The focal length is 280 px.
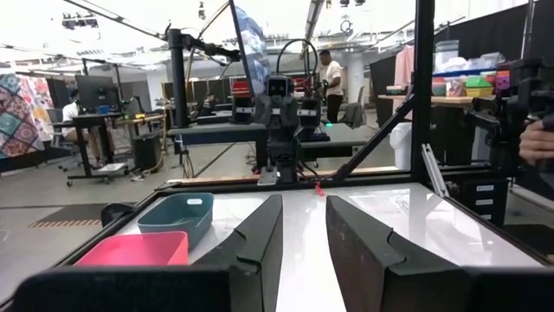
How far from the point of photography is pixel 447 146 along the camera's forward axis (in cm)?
330.4

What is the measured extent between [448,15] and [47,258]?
177.96 inches

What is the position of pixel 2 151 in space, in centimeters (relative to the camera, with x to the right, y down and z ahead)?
(-456.8, -12.3, 457.8)

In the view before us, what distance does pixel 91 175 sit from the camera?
396.2cm

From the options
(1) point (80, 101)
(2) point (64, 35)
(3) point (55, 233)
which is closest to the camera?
(3) point (55, 233)

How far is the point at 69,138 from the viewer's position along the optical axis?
4059mm

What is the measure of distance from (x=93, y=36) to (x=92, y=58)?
1.215 ft

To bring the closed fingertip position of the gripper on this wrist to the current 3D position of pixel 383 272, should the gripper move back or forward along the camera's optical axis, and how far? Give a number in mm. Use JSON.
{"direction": "back", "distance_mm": 50}

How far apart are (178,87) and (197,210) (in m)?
0.714

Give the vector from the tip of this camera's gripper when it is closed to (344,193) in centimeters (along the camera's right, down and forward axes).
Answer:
(15.6, 7.0, 60.2)

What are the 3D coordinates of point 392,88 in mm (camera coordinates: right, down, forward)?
(1369, -845, 3384)

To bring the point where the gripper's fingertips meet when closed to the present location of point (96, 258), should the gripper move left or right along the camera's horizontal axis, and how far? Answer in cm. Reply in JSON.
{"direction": "left", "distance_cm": 26.1}

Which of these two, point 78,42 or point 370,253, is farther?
point 78,42

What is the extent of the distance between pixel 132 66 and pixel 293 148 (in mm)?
5359

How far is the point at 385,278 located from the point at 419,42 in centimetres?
76.1

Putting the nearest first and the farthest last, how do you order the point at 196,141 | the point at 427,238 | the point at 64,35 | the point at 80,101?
the point at 427,238 < the point at 196,141 < the point at 80,101 < the point at 64,35

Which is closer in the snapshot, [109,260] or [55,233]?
[109,260]

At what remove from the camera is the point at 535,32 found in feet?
7.377

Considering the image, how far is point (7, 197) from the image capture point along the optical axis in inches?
141.59

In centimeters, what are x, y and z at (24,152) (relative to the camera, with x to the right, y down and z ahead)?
(-445.8, -10.0, 485.4)

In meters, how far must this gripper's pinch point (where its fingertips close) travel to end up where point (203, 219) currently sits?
0.457

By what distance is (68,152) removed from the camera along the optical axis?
5.303 meters

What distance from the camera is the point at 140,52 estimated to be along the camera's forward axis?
495.0 cm

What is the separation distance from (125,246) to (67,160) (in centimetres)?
585.9

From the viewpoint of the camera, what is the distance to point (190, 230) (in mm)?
474

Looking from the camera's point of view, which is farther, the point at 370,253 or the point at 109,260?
the point at 109,260

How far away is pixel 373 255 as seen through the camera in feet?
0.212
